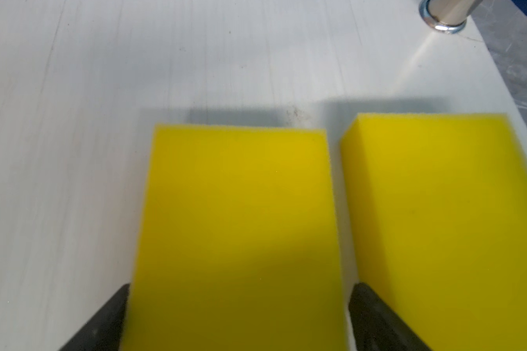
Query: Should the gripper go up or down in the frame to retreat from the yellow sponge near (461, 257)?
Result: Down
Query: Is the yellow sponge right or left of the gripper's fingertips from this viewpoint?
Result: Right
